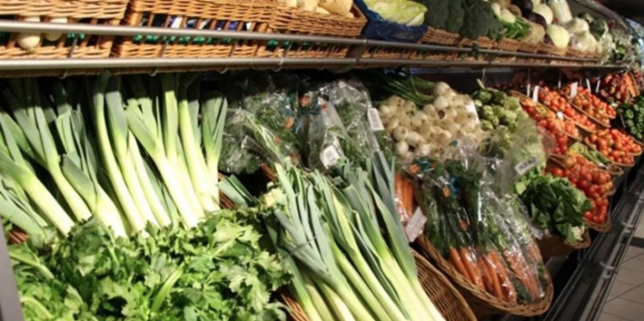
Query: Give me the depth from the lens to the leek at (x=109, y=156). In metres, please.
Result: The depth is 2.047 metres.
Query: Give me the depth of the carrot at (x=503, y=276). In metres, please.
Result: The depth is 2.567 metres.
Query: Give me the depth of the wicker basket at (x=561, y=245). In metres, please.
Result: The depth is 3.032 metres.
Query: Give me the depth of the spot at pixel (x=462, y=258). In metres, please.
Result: The depth is 2.534 metres.
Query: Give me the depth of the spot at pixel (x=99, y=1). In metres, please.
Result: The depth is 1.776 metres.
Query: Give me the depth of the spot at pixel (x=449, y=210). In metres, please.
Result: The depth is 2.585 metres.
